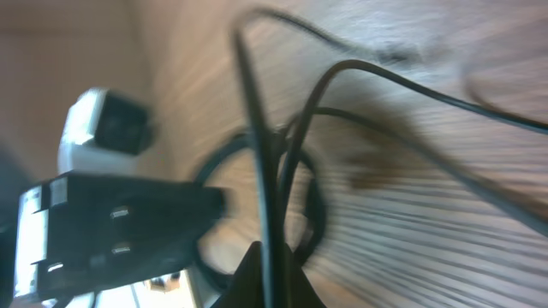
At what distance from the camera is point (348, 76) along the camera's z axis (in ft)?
0.624

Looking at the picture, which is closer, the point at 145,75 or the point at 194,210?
the point at 194,210

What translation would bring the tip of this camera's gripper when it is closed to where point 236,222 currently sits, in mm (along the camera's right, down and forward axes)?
(-55, 76, 350)

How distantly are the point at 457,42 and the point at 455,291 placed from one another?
138mm

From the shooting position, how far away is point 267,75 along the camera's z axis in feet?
0.892

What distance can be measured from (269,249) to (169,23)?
0.520 meters

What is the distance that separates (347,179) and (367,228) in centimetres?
3.9

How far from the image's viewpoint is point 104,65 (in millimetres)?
722

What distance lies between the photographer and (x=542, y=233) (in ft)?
0.396

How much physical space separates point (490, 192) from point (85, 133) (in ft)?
0.765

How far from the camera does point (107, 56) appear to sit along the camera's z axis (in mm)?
726

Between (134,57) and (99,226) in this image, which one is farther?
(134,57)

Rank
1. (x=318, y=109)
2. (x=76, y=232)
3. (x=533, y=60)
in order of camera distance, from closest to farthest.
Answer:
(x=533, y=60) < (x=76, y=232) < (x=318, y=109)

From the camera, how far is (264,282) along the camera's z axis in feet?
0.221

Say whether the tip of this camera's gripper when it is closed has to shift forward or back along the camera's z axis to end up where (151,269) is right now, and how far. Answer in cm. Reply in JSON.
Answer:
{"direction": "forward", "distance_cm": 6.2}

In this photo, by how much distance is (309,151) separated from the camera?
0.245m

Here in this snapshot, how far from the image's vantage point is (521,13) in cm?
11.0

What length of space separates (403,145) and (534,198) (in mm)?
64

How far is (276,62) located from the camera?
254 mm

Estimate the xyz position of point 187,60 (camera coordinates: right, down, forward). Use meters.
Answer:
(-0.138, -0.154, 0.459)

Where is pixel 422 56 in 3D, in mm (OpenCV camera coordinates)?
(80, -51, 146)

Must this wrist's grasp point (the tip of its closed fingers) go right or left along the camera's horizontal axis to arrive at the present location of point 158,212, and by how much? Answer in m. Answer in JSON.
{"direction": "left", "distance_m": 0.064}

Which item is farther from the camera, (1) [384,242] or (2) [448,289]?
(1) [384,242]

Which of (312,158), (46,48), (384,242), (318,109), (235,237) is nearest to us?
(384,242)

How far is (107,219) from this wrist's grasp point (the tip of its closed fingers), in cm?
10.7

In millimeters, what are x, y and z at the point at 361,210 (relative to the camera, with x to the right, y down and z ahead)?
(68, 43, 209)

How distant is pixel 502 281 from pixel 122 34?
2.897 feet
